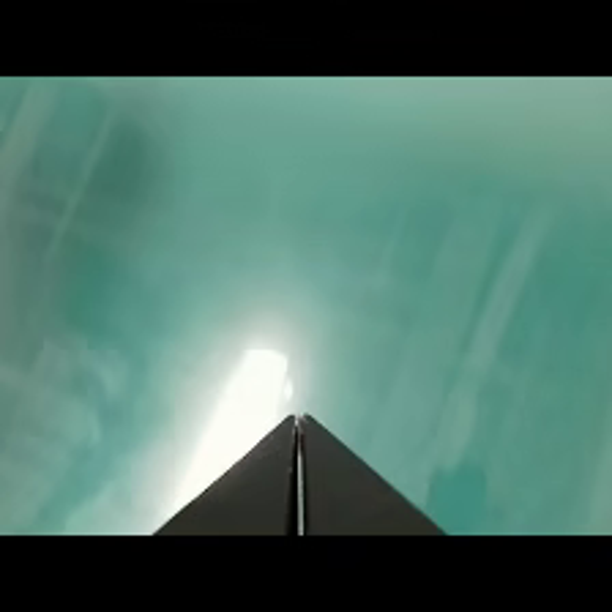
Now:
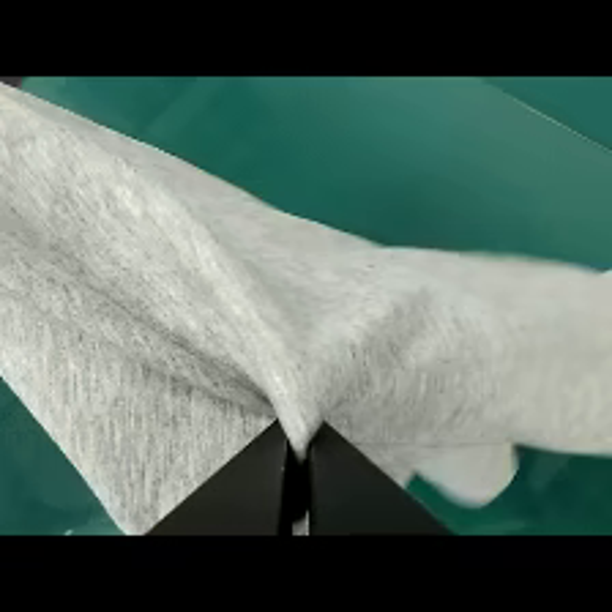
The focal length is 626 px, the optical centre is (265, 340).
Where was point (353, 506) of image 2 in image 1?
on the gripper
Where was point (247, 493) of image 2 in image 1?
on the gripper
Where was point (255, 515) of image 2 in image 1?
on the gripper
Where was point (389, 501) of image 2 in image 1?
on the gripper
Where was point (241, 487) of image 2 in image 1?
on the gripper
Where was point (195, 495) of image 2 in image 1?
on the gripper
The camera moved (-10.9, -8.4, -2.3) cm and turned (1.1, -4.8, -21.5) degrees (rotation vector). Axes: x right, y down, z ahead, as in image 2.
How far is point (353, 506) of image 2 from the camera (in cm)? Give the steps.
Same point in image 1: it moves with the camera, so can't triangulate
Depth by eye: about 11.3 cm
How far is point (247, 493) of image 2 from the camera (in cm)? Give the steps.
Same point in image 1: it moves with the camera, so can't triangulate
Depth by eye: about 11.9 cm
